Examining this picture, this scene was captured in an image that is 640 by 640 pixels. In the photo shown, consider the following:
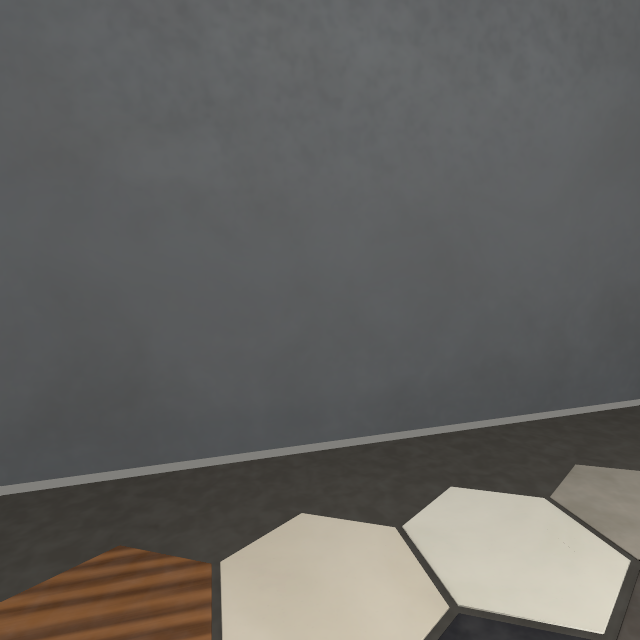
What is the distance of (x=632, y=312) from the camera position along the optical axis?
1538mm

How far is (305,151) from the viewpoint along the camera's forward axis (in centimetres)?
115.6

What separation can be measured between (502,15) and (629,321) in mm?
1144

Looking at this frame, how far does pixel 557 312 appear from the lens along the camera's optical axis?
4.765ft

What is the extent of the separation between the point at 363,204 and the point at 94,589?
42.97 inches

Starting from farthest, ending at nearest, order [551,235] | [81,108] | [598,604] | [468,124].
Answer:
[551,235], [468,124], [81,108], [598,604]

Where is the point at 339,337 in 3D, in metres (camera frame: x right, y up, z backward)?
(0.060, -0.054, -1.262)

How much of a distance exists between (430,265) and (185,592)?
3.443 feet

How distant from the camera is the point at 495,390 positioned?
1435mm

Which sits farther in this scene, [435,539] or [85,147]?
[85,147]

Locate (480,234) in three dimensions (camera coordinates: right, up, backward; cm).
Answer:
(51.8, 27.6, -133.2)

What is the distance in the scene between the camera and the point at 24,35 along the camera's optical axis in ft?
3.15

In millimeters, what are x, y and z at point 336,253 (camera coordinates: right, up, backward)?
(49, 197, -1221)

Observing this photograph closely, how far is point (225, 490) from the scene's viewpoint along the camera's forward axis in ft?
3.42

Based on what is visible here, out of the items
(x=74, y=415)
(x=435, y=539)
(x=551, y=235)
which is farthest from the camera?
(x=551, y=235)

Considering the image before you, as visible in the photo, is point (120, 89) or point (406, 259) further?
point (406, 259)

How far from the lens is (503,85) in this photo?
1.28m

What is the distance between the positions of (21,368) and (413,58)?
1.37 meters

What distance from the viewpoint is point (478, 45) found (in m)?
1.24

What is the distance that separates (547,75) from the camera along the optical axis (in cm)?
130.9

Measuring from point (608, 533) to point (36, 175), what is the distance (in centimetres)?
151.6

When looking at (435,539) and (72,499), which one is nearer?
(435,539)

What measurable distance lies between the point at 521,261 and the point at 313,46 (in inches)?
36.31
